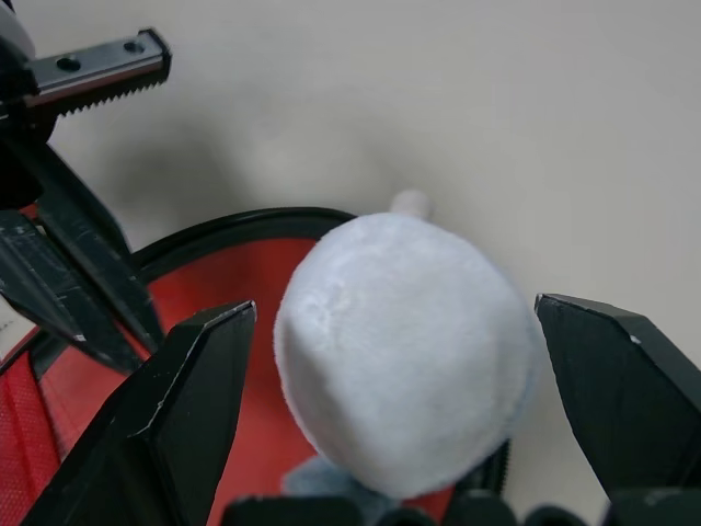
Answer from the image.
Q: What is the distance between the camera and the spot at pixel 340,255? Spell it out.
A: five inches
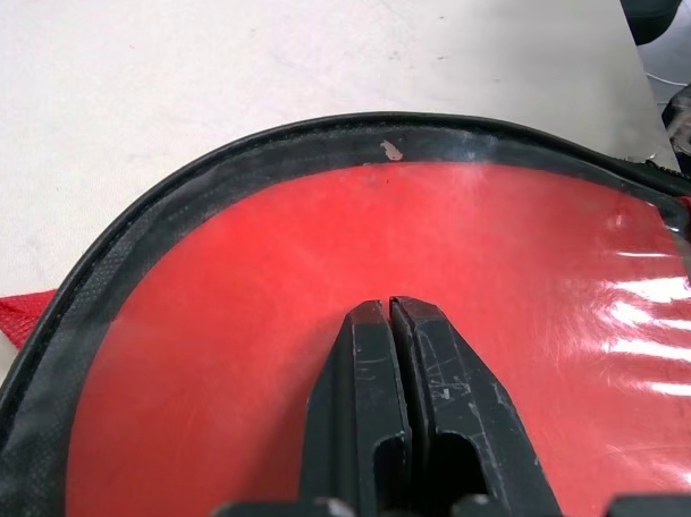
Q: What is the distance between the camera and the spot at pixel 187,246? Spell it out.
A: five inches
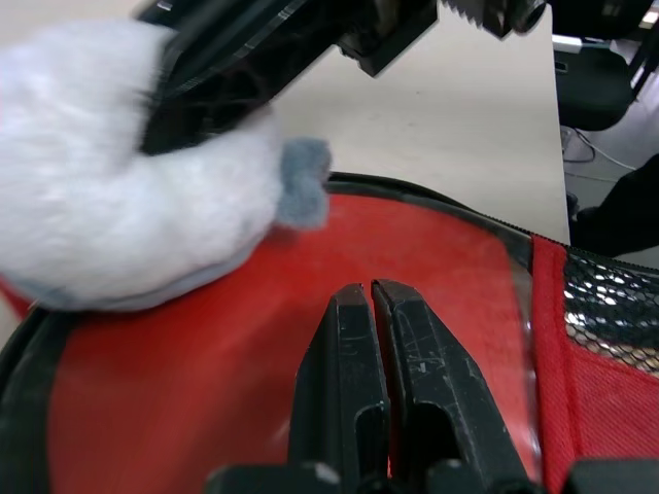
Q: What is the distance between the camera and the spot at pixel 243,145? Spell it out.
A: four inches
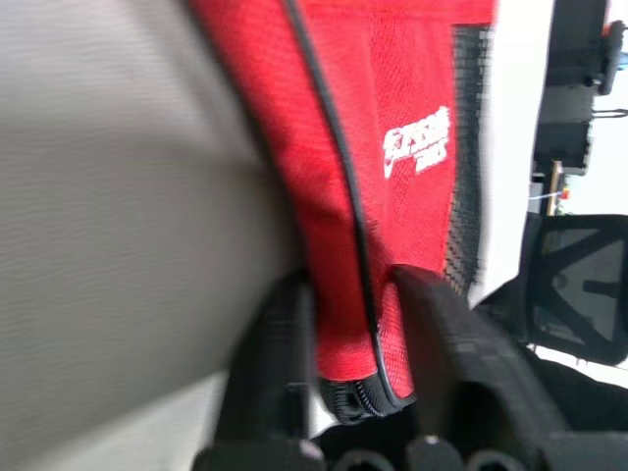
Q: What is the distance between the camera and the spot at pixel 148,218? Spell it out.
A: three inches
